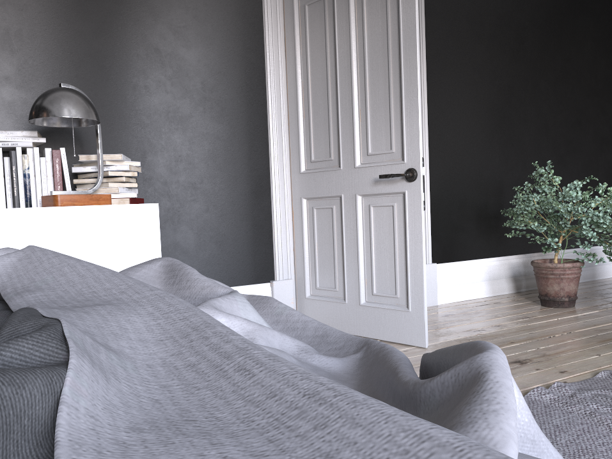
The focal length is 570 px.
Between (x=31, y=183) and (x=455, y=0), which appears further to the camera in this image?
(x=455, y=0)

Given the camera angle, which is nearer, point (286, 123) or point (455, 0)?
point (286, 123)

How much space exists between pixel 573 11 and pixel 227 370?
5911 millimetres

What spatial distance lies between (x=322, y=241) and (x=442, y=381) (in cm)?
330

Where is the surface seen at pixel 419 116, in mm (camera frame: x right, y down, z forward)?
(631, -625, 3154)

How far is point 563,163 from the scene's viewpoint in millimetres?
5328

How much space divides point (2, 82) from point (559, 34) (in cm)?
465

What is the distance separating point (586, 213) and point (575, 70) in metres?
2.03

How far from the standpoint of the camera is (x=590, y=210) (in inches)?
159

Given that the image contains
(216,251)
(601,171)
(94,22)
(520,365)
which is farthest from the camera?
(601,171)

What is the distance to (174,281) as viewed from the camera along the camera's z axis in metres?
1.13

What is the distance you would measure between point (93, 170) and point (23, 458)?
9.52 feet

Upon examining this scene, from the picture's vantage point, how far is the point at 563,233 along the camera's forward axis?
4294 mm

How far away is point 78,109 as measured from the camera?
2.63 meters

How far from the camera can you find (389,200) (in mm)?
3357

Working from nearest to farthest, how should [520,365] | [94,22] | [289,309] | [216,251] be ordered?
1. [289,309]
2. [520,365]
3. [94,22]
4. [216,251]

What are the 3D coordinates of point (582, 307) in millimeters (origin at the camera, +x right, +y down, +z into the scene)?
(2053, 581, 4205)

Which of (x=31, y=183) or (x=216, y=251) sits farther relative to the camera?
(x=216, y=251)

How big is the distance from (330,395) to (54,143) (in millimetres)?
3224

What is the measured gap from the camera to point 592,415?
2.10 m

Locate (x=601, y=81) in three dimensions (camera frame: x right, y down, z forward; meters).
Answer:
(2.89, -1.45, 5.58)

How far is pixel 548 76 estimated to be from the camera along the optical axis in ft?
17.1

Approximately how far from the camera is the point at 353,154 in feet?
11.5
